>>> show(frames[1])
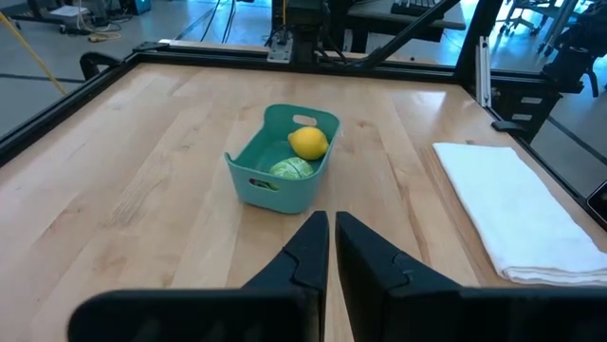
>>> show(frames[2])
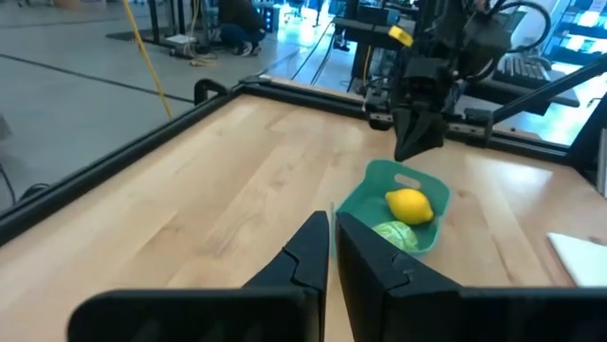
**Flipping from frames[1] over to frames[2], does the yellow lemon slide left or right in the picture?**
right

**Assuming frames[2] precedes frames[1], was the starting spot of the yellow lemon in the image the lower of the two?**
yes

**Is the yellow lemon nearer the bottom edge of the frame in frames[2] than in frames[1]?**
yes

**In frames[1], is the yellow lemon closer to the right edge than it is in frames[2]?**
no

